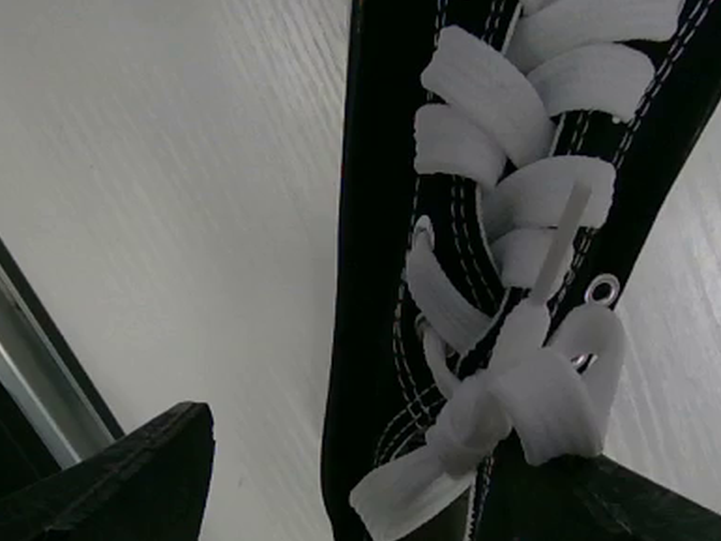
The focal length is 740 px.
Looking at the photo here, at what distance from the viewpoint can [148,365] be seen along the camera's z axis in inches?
9.37

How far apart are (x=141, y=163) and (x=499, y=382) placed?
137mm

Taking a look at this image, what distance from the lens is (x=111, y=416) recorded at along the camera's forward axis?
0.251 m

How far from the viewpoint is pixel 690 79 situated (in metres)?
0.140

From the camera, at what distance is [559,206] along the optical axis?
134 mm

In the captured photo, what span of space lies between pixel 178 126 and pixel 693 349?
0.154 metres

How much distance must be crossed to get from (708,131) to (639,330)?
0.176 feet

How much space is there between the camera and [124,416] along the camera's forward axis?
0.813 ft

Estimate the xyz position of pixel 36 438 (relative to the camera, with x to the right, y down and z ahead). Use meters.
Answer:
(-0.116, 0.060, 0.260)

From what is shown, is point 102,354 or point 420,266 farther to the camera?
point 102,354

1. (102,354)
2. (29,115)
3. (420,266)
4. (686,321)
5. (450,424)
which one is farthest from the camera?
(102,354)

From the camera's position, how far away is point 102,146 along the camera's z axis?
8.56 inches

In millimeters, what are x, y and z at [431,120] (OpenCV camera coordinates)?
(14, -29, 146)

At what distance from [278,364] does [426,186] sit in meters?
0.094

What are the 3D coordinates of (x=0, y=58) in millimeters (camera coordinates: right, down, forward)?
(-102, -60, 215)

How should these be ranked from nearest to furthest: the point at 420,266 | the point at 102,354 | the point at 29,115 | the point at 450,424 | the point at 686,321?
1. the point at 450,424
2. the point at 420,266
3. the point at 686,321
4. the point at 29,115
5. the point at 102,354

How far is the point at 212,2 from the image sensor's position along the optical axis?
196 mm

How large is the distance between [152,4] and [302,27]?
0.041 m

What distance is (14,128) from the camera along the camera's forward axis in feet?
0.727

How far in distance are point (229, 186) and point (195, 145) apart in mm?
14

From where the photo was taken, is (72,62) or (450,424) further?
(72,62)

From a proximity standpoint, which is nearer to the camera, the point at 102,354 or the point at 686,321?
the point at 686,321

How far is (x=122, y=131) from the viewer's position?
0.214 m
